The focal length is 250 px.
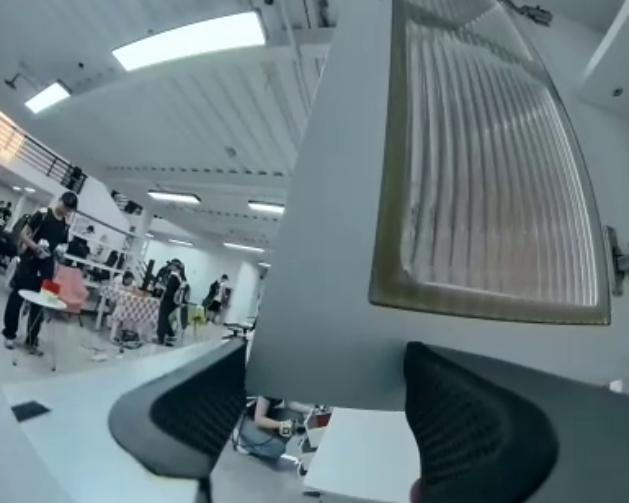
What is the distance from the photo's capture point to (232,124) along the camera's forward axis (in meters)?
2.325

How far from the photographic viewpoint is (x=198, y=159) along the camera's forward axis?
123.00 inches

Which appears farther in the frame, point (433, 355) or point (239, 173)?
point (239, 173)

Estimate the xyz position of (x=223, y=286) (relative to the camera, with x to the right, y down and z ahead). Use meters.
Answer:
(-1.680, 0.661, 4.436)

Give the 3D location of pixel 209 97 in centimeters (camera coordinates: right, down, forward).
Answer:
(-99.8, -142.1, 196.2)

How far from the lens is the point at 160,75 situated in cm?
157.9

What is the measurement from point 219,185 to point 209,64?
2.083 metres

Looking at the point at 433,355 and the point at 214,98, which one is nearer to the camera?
the point at 433,355

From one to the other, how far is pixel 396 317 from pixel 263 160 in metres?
3.076

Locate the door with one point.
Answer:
(489, 142)

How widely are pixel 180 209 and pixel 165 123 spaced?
2406mm

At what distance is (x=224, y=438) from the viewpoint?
74 mm

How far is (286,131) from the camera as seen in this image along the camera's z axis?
7.491ft

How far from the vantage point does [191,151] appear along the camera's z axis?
2.953 metres

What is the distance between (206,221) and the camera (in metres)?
4.565

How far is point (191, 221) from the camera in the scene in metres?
4.639

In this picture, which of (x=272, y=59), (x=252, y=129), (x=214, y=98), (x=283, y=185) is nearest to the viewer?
(x=272, y=59)

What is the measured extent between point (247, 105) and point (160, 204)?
3.641 m
